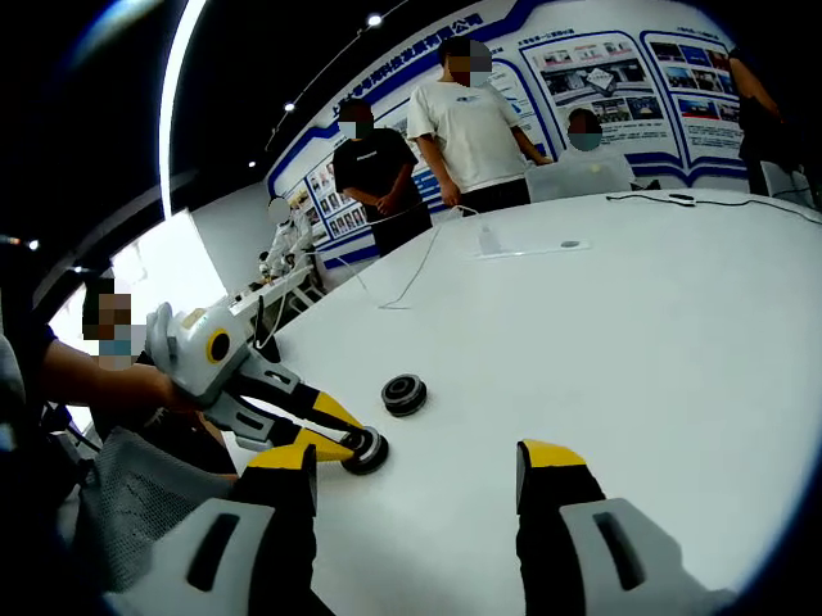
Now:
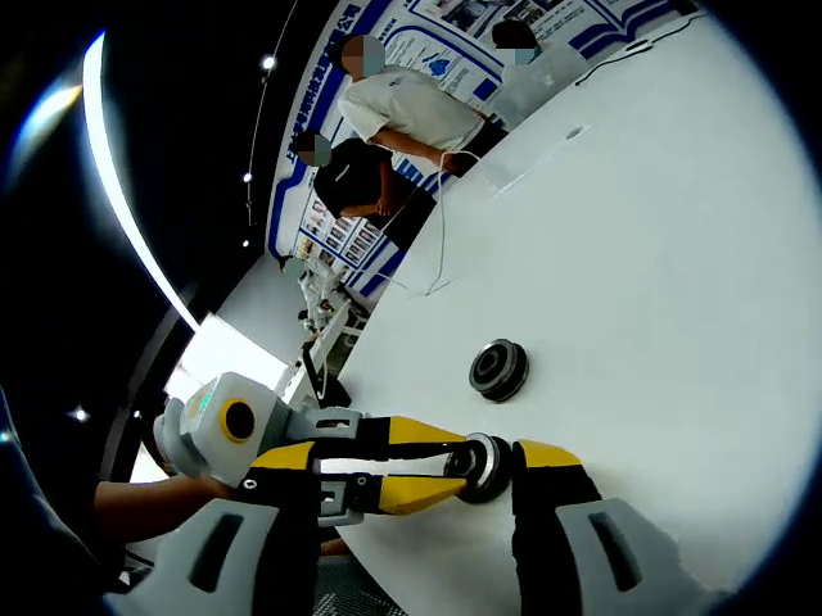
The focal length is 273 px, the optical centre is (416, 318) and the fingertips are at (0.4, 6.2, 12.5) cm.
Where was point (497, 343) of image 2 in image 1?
[411, 376]
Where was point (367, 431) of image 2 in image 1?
[299, 393]
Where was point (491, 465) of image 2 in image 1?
[372, 451]
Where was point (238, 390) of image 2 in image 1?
[227, 324]
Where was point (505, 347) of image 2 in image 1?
[414, 381]
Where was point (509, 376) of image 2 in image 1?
[408, 402]
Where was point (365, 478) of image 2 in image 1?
[289, 423]
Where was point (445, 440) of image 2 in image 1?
[349, 422]
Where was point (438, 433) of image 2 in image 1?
[347, 415]
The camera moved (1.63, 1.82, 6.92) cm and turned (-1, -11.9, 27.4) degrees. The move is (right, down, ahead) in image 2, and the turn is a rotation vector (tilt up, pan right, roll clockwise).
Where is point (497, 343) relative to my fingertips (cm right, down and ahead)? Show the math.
In image 1: (411, 376)
Lens distortion: too large to triangulate
Depth by eye: about 18.6 cm
Right of the camera: about 5.7 cm
Down from the camera: about 1.8 cm
Offset = (right, down, depth) - fingertips = (5.7, 1.8, 18.6) - (0.4, 6.2, 12.5) = (5.3, -4.4, 6.1) cm
If I closed now, would that point be between the fingertips? no
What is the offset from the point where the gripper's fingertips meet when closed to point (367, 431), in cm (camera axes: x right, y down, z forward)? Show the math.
In image 1: (299, 393)
Lens distortion: too large to triangulate
Depth by eye: about 15.9 cm
Right of the camera: about -3.0 cm
Down from the camera: about 7.2 cm
Offset = (right, down, depth) - fingertips = (-3.0, 7.2, 15.9) - (0.4, 6.2, 12.5) = (-3.4, 1.0, 3.4) cm
If I closed now, would that point be between the fingertips? no
